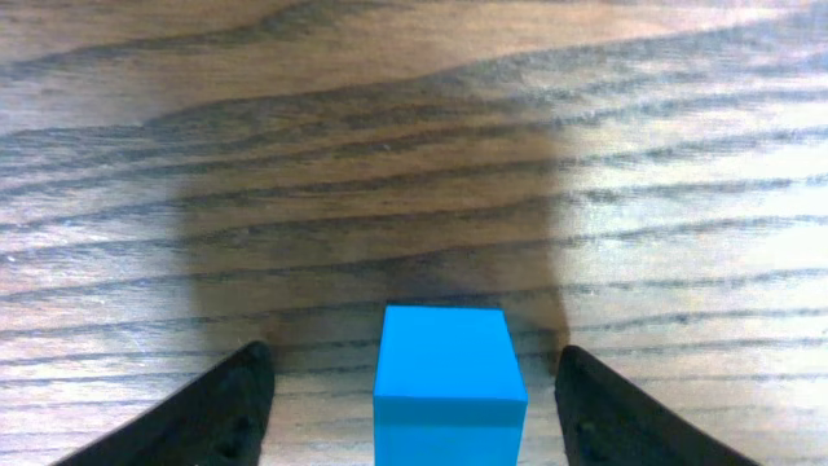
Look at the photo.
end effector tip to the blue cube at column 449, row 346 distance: 1.9 cm
